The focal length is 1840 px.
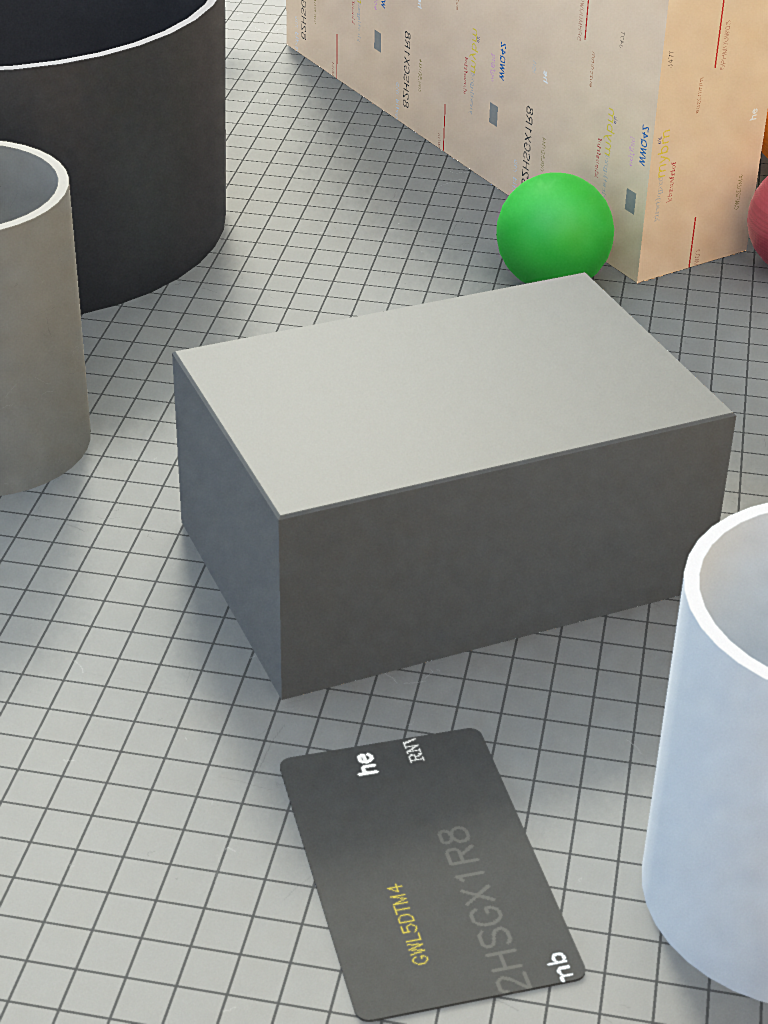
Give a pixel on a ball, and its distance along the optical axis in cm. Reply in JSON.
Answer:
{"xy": [554, 228], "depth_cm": 64.9}

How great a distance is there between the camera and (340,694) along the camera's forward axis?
0.494 metres

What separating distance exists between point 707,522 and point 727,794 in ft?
0.471

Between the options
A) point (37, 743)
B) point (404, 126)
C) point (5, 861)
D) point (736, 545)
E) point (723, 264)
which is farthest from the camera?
point (404, 126)

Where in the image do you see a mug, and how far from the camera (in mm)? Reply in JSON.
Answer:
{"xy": [38, 324], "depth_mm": 541}

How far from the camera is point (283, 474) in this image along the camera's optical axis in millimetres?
471

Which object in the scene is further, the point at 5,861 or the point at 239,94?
the point at 239,94

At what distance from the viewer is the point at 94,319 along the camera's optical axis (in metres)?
0.655

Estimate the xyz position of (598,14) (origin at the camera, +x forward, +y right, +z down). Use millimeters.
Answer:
(656, 77, -178)

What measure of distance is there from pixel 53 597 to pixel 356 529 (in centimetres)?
10.7

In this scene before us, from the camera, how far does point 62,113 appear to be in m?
0.611

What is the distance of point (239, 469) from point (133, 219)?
0.199m

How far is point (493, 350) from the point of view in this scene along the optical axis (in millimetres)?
523

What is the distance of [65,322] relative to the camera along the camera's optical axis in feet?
1.813

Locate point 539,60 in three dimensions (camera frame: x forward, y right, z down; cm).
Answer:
(69.5, 5.9, -17.1)

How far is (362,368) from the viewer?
1.687ft

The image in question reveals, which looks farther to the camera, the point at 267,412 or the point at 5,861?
the point at 267,412

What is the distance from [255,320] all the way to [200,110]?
0.255 feet

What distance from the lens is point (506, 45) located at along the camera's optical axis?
71.1cm
